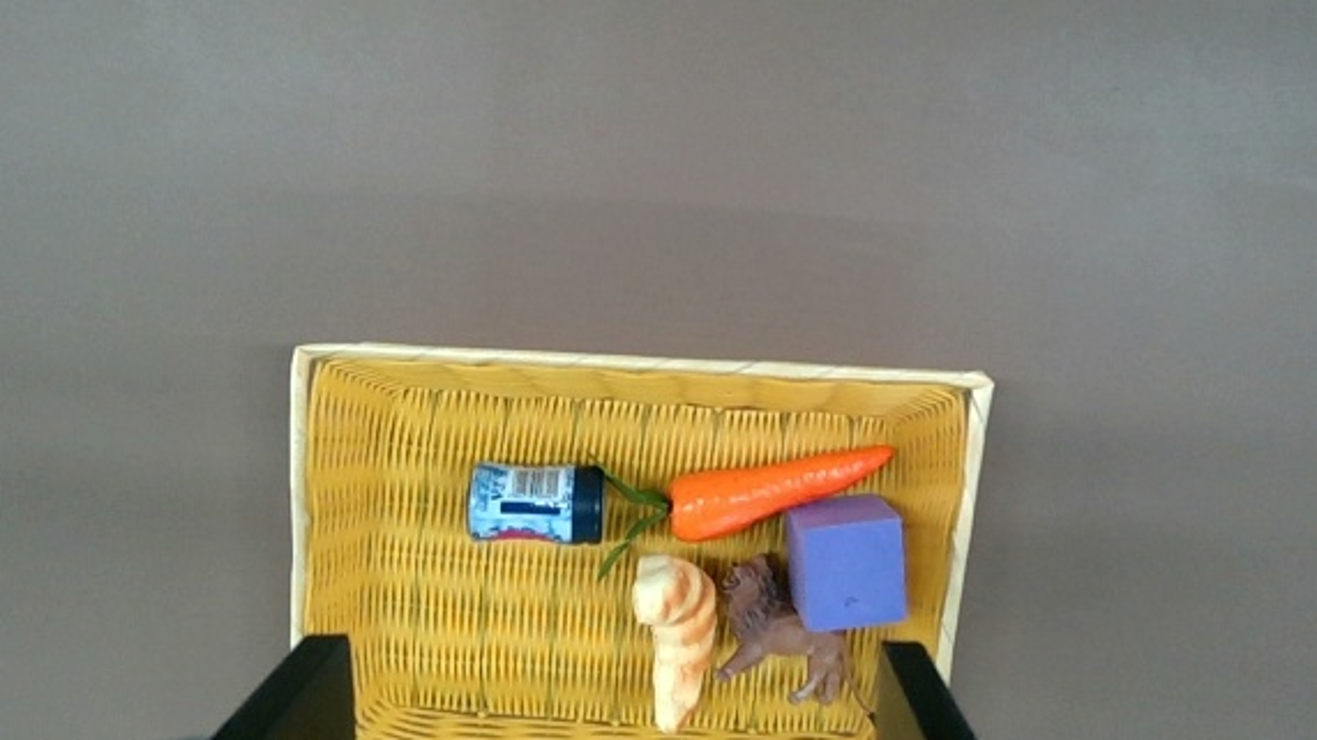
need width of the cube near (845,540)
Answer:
6.5 cm
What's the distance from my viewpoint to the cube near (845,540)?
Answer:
The depth is 51.2 cm.
